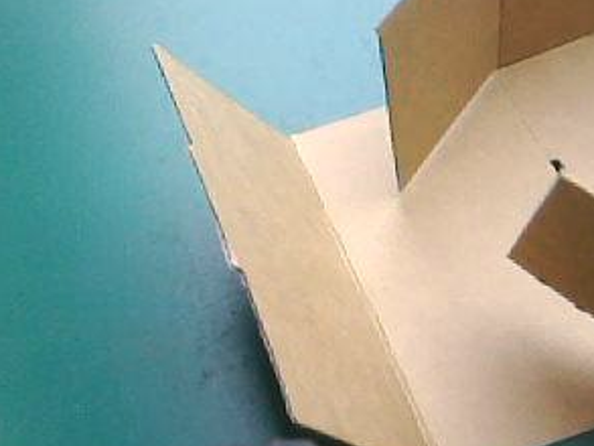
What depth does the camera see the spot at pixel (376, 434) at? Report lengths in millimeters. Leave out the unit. 346
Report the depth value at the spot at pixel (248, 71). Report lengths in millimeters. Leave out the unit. 545
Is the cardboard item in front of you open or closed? Open.
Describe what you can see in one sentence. A brown cardboard box with its flaps and panels unfolded lies on a blue-green surface, partly cut off by the right side of the view.
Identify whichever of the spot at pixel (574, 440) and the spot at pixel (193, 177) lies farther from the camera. spot at pixel (193, 177)
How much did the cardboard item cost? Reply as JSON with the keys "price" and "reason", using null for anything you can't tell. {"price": null, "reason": "The price can't be told from the photo."}
